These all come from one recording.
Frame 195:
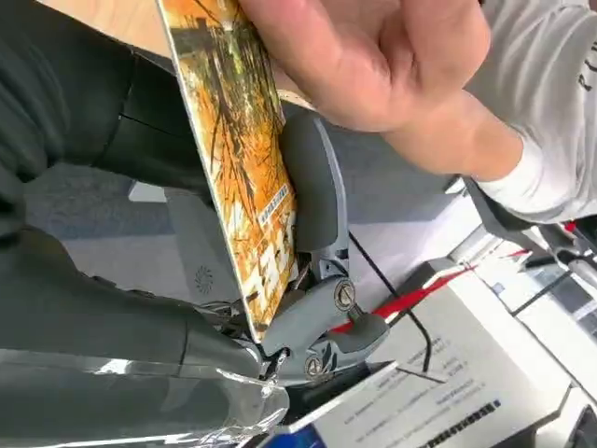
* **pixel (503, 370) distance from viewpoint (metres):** 4.7
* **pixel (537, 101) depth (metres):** 0.7
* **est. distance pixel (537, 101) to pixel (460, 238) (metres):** 5.3
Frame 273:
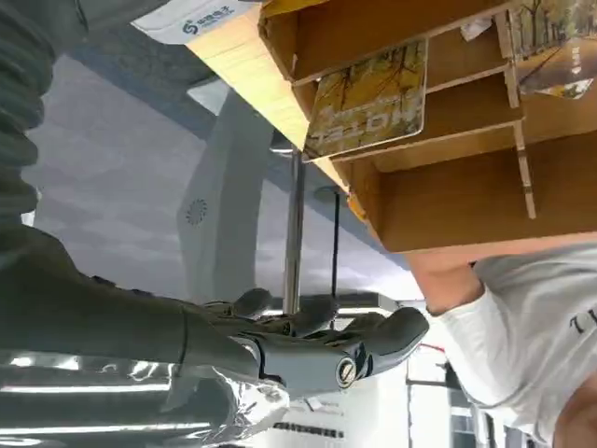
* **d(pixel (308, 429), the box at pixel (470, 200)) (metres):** 5.7
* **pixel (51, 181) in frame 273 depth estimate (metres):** 2.5
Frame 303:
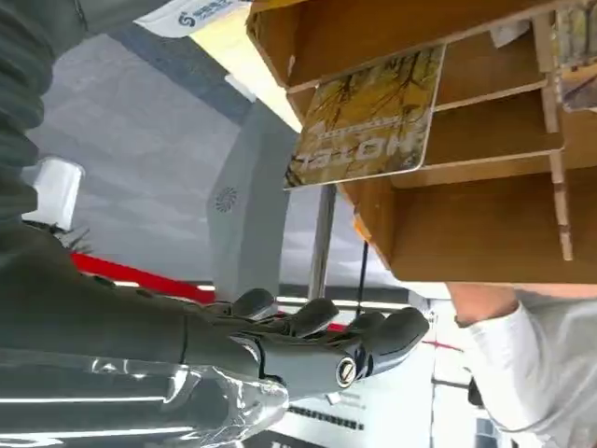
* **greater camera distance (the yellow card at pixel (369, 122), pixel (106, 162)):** pixel (106, 162)
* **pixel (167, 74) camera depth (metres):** 1.6
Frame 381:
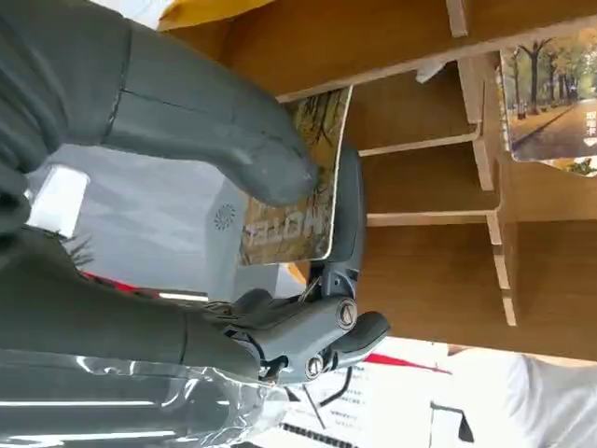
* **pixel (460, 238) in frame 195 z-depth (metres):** 5.6
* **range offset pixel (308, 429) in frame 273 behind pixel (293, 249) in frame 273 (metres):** 3.5
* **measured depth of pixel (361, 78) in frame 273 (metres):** 0.2
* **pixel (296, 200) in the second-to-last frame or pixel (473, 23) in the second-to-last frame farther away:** pixel (296, 200) in the second-to-last frame
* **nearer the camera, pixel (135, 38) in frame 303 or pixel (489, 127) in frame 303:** pixel (489, 127) in frame 303
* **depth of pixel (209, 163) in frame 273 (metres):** 1.4
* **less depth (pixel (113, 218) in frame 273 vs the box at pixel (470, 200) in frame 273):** box at pixel (470, 200) in frame 273
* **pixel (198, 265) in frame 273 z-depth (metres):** 1.3
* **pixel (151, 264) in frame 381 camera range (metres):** 3.5
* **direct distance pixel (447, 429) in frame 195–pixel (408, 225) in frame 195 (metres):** 2.8
